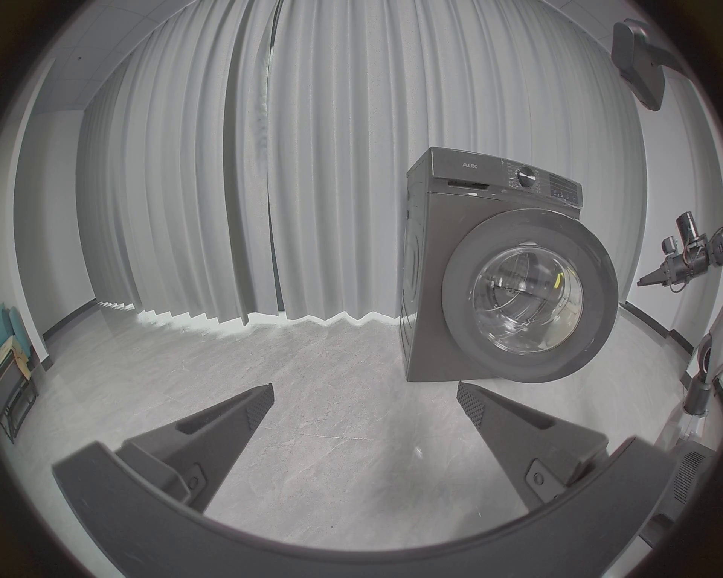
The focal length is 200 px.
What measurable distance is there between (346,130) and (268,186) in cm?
49.5

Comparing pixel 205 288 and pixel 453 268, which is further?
pixel 205 288

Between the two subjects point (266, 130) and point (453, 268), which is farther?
point (266, 130)

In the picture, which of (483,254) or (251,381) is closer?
(483,254)

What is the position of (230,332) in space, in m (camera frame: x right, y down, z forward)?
(-0.819, 0.281, 1.088)

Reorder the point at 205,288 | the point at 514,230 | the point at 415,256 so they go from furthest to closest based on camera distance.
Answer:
the point at 205,288 → the point at 415,256 → the point at 514,230

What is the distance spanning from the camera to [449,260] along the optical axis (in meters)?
0.540

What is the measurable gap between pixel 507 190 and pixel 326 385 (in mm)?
941

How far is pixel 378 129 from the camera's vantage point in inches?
32.20

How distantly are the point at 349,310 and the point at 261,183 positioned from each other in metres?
0.883

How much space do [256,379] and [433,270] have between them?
0.853 meters

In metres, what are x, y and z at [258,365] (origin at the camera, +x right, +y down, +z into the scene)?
(-0.491, 0.377, 0.854)

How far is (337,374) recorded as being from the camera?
824 mm

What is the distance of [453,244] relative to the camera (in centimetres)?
52.1

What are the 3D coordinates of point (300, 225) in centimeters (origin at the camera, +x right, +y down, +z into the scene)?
(-31.8, -34.0, 100.4)

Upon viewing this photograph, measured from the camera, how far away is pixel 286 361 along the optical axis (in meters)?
0.892

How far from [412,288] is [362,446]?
22.54 inches

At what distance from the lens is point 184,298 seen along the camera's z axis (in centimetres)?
99.0

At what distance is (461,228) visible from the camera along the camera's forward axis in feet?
1.644

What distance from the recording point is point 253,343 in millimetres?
1004

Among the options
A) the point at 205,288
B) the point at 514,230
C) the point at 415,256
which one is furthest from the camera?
the point at 205,288

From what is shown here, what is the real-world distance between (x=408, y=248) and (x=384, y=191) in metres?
0.358

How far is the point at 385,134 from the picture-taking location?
821mm
